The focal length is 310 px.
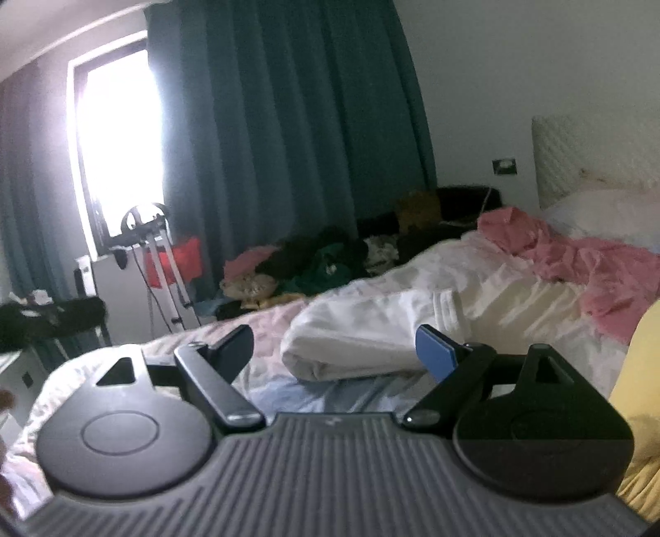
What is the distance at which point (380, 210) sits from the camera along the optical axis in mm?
1908

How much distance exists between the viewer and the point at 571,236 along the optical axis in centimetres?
75.7

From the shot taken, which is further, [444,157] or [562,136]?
[444,157]

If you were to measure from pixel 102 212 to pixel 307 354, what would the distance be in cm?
188.7

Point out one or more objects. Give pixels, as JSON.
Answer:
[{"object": "yellow cloth", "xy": [635, 372]}]

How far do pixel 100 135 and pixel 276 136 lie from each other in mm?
1214

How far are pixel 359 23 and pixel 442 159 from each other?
3.678 ft

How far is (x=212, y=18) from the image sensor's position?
4.468ft

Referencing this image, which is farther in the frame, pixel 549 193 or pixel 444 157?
pixel 444 157

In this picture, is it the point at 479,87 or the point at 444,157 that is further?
the point at 444,157

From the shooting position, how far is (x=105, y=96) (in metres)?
1.368

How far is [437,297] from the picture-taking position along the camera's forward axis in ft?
1.674

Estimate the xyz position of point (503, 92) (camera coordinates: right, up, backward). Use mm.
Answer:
(892, 916, -1263)

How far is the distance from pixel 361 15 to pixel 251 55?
2.706 feet

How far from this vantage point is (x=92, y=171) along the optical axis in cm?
145.7

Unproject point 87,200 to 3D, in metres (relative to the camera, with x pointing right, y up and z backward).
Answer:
(-1.630, 0.420, -1.486)

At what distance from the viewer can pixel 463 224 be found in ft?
4.567

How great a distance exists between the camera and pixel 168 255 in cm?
127.5
